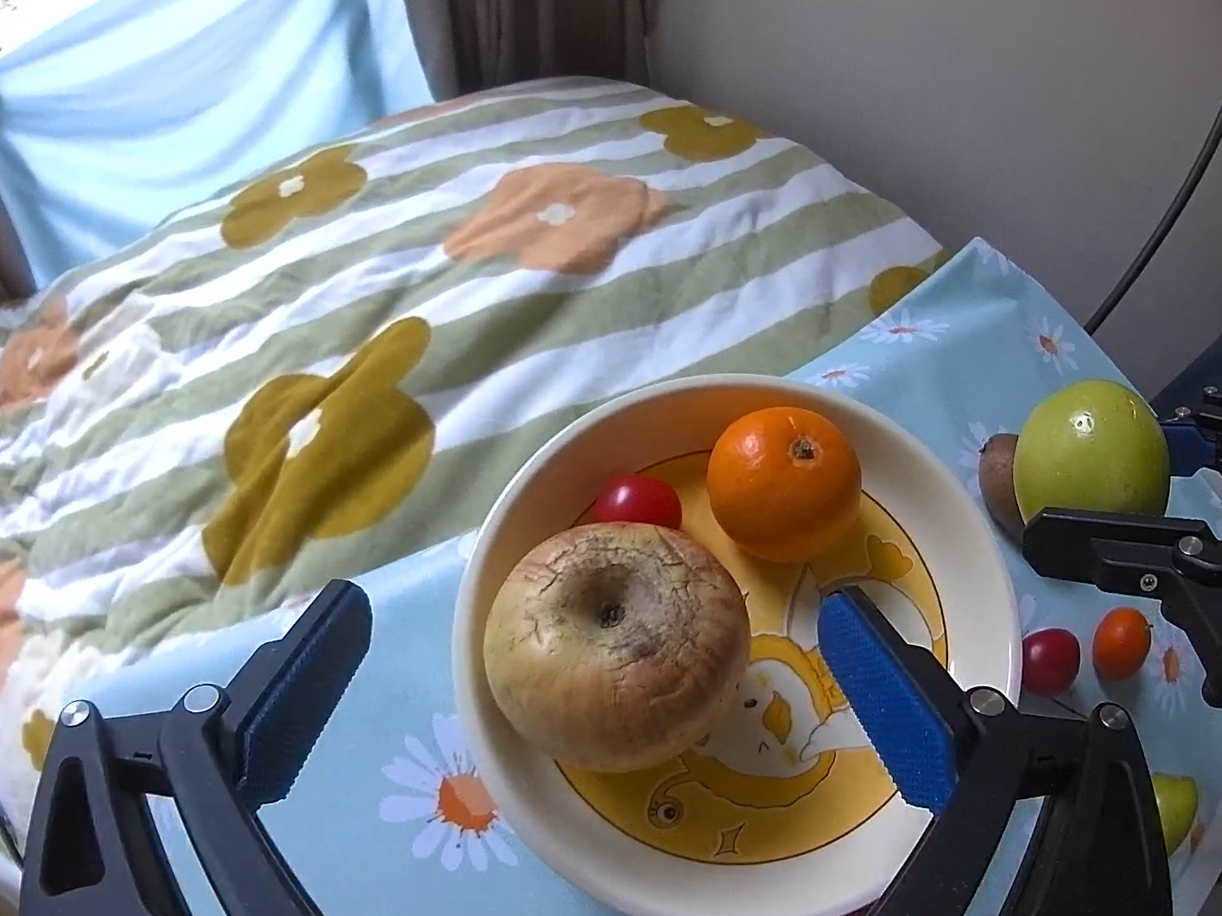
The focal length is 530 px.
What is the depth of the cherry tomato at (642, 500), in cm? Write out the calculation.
Actual size ≈ 2.9 cm
Edge pixels: (600, 496), (680, 504)
Size in the image = √((680 − 600)² + (504 − 496)²) = 80 px
Depth = focal length × actual size / size in the image = 530 × 2.9 / 80 = 19.2 cm
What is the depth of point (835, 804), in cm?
13.6
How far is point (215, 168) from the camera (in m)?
0.896
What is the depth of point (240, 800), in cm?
4.4
